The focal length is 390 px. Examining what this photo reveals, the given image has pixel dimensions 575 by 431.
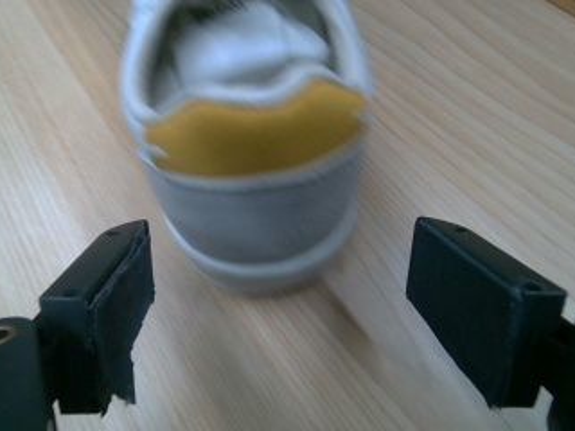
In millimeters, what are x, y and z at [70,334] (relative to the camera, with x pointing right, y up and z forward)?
(-35, -19, 60)

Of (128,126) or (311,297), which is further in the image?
(128,126)

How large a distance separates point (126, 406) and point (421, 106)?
15.8 cm

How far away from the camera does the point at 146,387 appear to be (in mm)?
116

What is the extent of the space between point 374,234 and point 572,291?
2.60 inches

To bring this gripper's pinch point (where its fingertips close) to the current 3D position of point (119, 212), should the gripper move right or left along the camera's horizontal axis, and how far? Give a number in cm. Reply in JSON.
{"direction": "left", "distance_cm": 6.1}

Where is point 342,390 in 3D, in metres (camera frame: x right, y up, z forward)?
(0.016, -0.053, 0.120)

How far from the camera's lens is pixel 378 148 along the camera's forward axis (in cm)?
16.0

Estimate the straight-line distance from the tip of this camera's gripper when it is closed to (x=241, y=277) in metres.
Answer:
0.020

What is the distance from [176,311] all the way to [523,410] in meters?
0.098

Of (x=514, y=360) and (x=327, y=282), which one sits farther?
(x=327, y=282)

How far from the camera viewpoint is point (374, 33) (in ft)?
0.623

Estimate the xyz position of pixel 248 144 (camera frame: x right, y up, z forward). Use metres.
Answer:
(-0.009, 0.017, 0.092)

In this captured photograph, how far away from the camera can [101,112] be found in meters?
0.161

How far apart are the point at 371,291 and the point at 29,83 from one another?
17.2 centimetres

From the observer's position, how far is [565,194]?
15.5 centimetres

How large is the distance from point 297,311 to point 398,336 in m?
0.033

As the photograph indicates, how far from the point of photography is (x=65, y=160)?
15.0 centimetres

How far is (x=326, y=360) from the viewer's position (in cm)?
12.3

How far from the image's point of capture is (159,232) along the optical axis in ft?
0.455

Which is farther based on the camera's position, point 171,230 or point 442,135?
point 442,135

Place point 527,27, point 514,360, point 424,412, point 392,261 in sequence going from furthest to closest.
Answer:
point 527,27
point 392,261
point 424,412
point 514,360

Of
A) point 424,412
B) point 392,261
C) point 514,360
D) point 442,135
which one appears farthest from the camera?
point 442,135

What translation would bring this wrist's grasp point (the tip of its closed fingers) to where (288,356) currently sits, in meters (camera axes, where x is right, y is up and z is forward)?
(0.002, -0.038, 0.010)

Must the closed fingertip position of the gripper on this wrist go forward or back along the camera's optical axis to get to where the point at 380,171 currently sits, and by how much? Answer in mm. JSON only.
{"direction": "forward", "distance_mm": 42}

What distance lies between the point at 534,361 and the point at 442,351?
2.37 inches

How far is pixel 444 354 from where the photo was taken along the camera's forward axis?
0.126 meters
